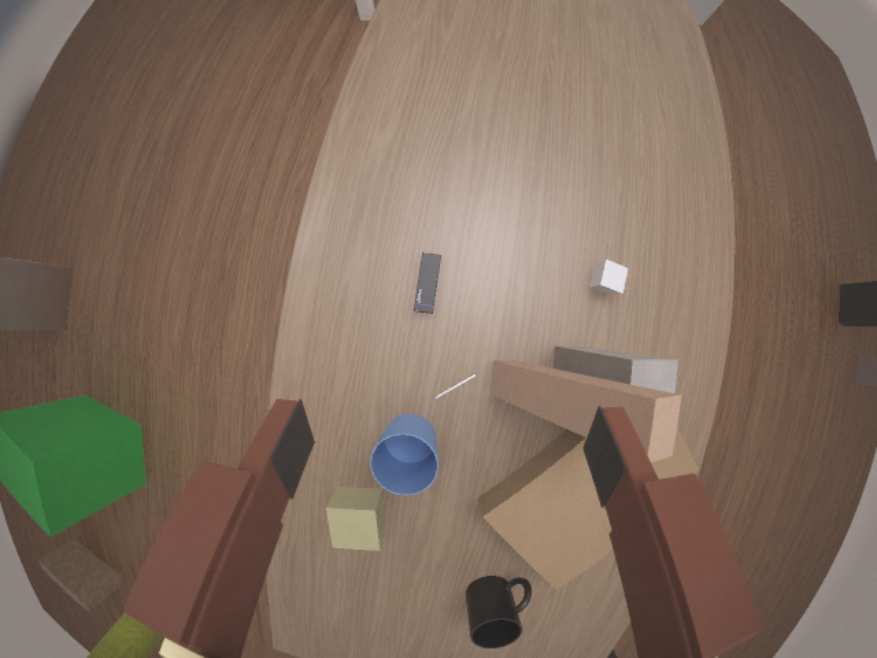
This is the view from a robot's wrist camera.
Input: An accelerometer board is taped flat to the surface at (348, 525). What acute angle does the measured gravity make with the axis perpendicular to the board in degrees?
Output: 0 deg.
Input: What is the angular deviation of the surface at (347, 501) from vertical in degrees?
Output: 0 deg.
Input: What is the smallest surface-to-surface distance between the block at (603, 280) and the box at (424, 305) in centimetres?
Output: 18.8 centimeters.
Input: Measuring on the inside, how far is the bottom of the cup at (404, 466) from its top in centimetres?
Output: 8.3 centimeters.
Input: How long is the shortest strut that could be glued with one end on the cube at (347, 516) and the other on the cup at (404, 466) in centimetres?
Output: 4.5 centimeters.
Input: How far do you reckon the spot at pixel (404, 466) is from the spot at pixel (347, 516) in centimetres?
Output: 9.1 centimeters.
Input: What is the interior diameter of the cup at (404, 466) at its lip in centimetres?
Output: 6.5 centimeters.
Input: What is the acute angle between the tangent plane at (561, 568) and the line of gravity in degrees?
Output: 90 deg.
